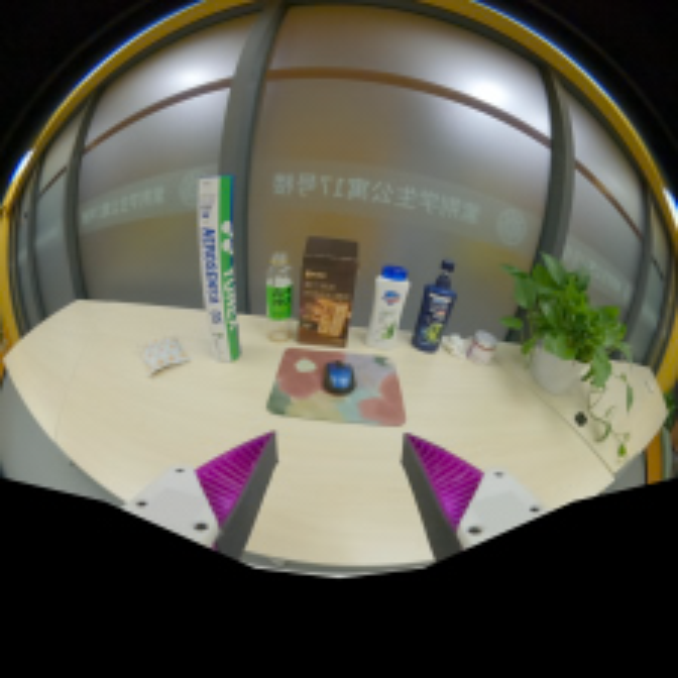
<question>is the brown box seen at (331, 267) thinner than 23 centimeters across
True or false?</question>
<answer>True</answer>
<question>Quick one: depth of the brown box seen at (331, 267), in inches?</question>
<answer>21.0 inches</answer>
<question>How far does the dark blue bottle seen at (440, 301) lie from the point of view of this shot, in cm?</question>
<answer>58.5 centimeters</answer>
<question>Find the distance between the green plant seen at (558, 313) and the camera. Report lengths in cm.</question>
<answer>46.3 centimeters</answer>
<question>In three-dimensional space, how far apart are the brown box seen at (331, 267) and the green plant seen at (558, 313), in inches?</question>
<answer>21.6 inches</answer>
